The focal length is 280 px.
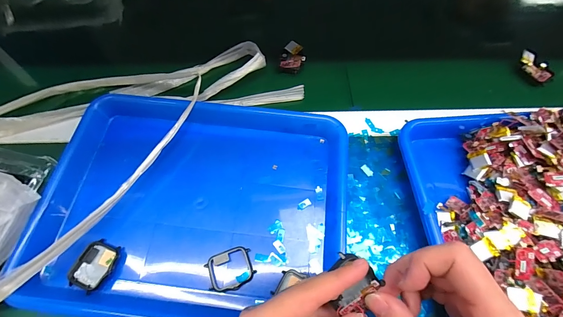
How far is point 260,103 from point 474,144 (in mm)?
277

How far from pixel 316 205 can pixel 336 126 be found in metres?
0.10

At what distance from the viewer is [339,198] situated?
1.022 ft

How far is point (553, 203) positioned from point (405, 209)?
0.14 metres

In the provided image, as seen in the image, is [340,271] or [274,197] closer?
[340,271]

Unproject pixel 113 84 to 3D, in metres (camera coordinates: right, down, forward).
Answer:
(-0.246, -0.109, 0.406)

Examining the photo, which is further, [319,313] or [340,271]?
[319,313]

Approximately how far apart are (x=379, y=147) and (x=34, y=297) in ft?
1.34

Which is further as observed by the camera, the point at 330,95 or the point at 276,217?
the point at 330,95

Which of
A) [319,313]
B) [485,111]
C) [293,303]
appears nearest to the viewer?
[293,303]

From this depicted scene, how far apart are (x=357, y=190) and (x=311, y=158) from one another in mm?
69

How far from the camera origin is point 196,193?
0.33m

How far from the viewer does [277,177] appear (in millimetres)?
342

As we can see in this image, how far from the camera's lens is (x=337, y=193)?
31.5cm

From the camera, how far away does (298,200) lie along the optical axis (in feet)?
1.09

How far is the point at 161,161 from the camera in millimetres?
347

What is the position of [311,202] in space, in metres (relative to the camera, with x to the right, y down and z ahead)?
(0.035, 0.052, 0.330)

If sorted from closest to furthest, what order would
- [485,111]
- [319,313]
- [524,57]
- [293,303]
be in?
1. [293,303]
2. [319,313]
3. [485,111]
4. [524,57]

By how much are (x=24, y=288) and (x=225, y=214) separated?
0.662ft

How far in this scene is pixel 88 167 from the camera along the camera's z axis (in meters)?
0.34

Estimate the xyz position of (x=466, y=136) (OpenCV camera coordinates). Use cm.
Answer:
(23.8, -2.8, 35.6)

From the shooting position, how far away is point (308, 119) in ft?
1.17

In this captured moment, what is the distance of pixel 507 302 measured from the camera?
0.15 m
